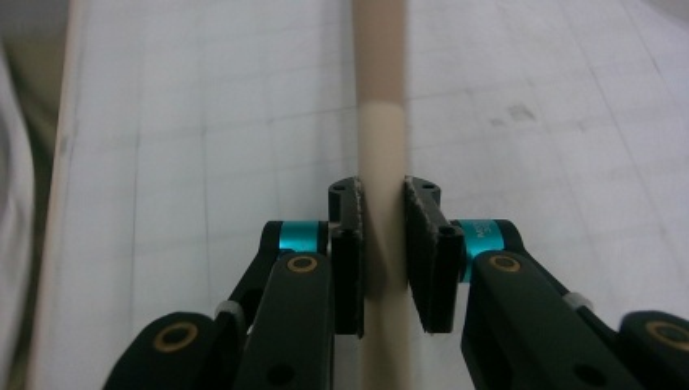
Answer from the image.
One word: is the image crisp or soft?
Soft
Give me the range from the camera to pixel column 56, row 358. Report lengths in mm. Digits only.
104
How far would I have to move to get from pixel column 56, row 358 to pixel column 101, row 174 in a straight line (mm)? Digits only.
58
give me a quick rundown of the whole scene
A black two-finger gripper with teal accents has its jaws on either side of a pale rod that runs up and down the frame. Below is a whitish surface marked with a faint grid and a few smudges. A light-coloured, out-of-focus shape sits along the left edge.
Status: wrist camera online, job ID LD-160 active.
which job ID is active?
The active job ID is LD-160.
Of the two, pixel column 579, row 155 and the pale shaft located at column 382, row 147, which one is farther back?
pixel column 579, row 155
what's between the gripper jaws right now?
a pale beige rod
